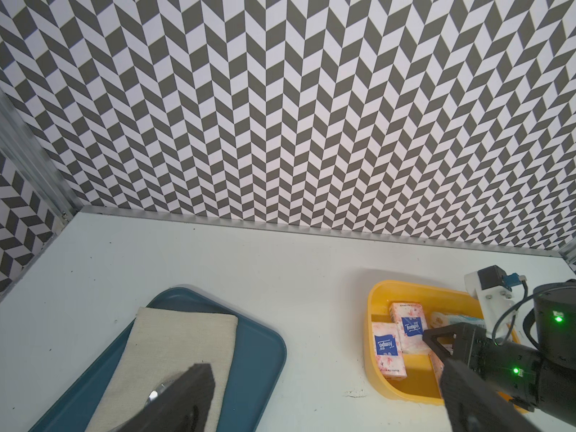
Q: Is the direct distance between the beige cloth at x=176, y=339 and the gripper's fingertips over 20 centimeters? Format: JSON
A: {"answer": true}
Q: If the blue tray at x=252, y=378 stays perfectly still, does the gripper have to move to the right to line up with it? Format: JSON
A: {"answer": false}
